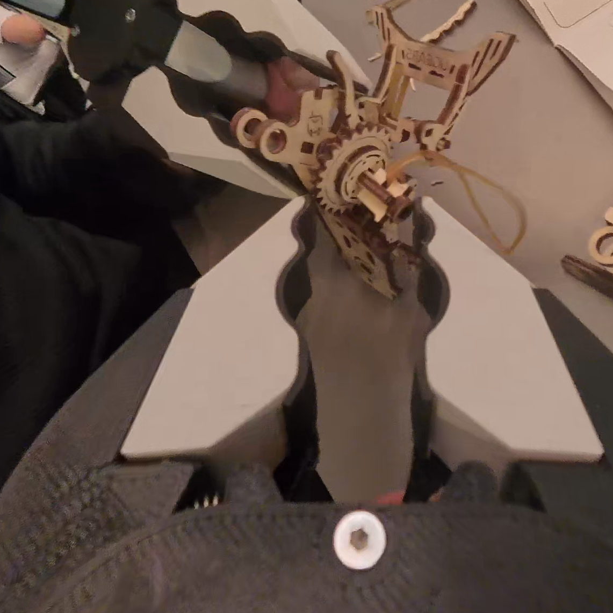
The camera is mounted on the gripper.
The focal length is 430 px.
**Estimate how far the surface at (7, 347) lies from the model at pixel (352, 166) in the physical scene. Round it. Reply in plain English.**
Straight-line distance, the model at pixel (352, 166) to the surface at (7, 347): 17 cm.

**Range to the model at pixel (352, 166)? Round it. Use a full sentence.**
In this image, the depth of the model at pixel (352, 166) is roughly 13 cm.

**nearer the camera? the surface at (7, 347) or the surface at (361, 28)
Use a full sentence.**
From the camera's viewpoint, the closer of the surface at (7, 347) and the surface at (361, 28) is the surface at (7, 347).

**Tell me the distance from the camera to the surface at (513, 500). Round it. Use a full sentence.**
Looking through the camera, the surface at (513, 500) is about 7 cm away.

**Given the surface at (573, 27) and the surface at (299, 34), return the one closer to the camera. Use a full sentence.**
Between the surface at (573, 27) and the surface at (299, 34), the lens is nearest to the surface at (299, 34).

